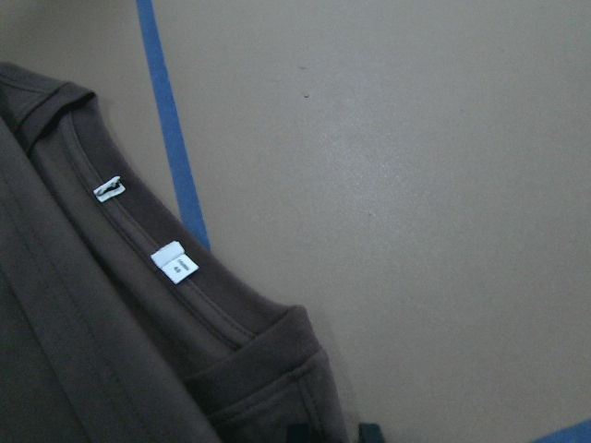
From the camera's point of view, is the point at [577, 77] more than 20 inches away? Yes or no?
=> no
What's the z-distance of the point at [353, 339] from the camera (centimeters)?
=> Roughly 17.2 centimeters.
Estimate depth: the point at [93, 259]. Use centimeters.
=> About 19.1 centimeters from the camera.
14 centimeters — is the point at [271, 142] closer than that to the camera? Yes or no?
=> no
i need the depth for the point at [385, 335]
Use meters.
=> I'd say 0.172 meters.
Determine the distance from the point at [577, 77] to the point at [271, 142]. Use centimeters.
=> They're about 16.6 centimeters apart.
